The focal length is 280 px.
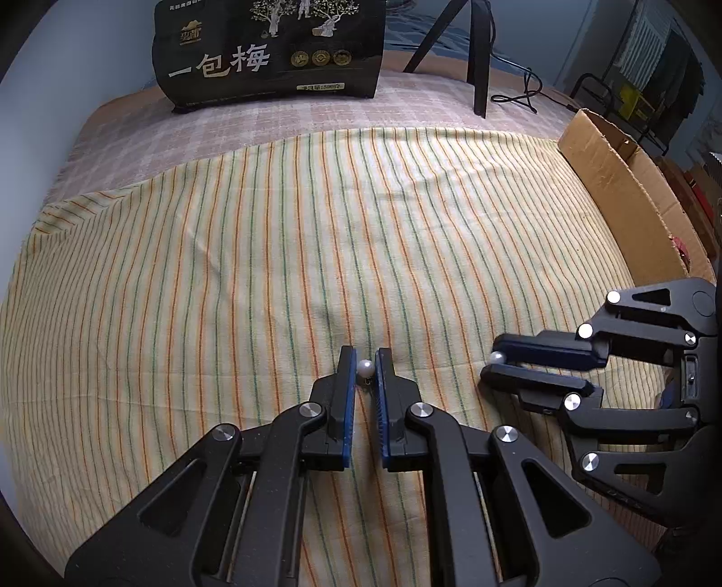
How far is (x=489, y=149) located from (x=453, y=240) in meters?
0.12

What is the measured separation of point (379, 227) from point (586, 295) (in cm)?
15.3

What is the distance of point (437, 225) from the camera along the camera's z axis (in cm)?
16.1

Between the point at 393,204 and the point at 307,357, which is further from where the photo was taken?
the point at 393,204

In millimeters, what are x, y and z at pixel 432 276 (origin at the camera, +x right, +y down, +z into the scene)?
(37, -5, 145)

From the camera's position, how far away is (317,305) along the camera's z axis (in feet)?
0.43

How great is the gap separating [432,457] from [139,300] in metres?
0.16

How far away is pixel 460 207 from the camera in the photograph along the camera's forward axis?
170 millimetres

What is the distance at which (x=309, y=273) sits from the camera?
0.452 ft

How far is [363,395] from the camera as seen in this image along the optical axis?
0.12 meters

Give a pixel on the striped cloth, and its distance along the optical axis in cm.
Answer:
(271, 272), 13.6 cm

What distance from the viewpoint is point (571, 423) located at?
7.5 centimetres

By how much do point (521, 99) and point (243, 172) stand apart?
0.41 metres

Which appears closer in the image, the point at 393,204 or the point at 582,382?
the point at 582,382

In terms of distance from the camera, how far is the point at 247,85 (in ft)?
0.66

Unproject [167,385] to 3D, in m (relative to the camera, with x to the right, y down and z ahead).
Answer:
(-0.093, 0.048, 0.102)

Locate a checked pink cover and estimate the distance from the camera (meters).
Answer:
(317, 117), 0.206 meters

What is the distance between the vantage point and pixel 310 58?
190 millimetres

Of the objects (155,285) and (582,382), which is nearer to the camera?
(582,382)
